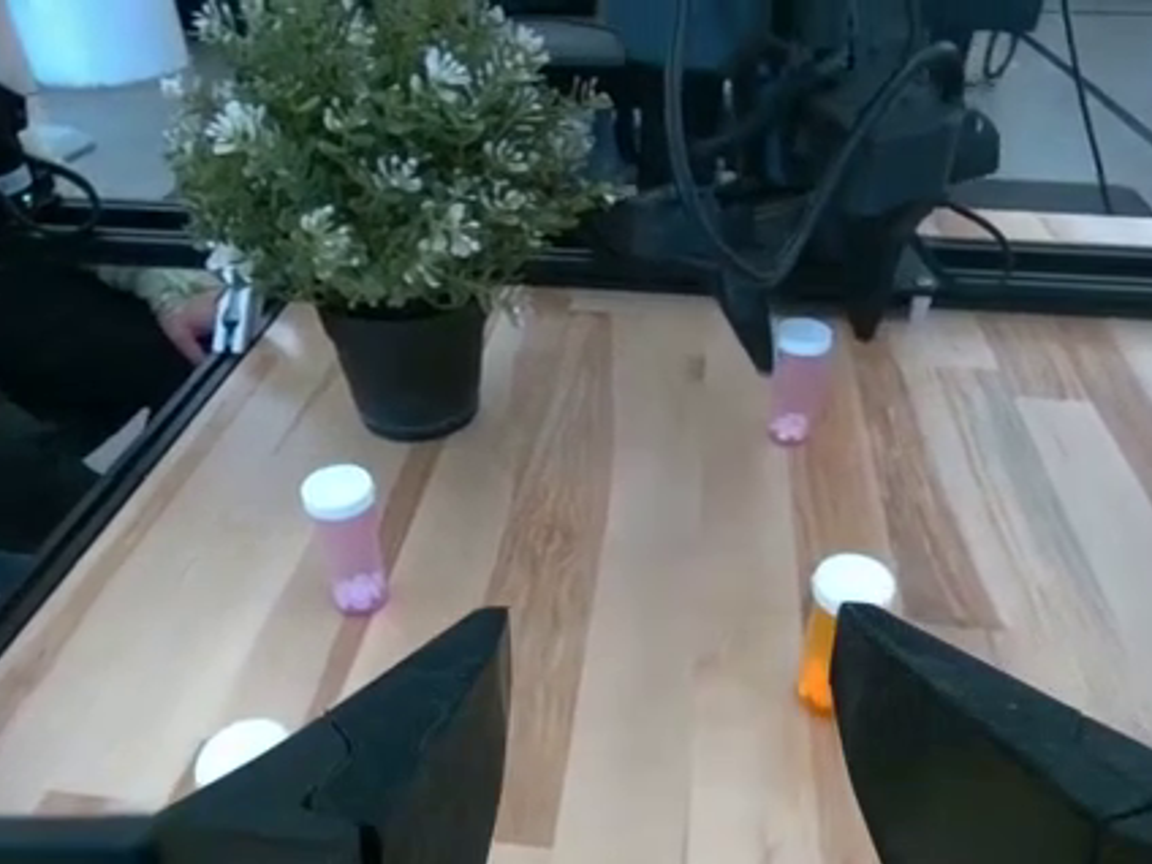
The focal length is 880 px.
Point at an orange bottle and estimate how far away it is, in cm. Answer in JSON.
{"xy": [849, 580], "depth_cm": 29.8}
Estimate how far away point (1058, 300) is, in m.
0.572
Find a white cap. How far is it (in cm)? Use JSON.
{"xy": [338, 490], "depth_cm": 33.7}
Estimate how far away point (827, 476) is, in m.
0.441
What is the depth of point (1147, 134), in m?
3.190
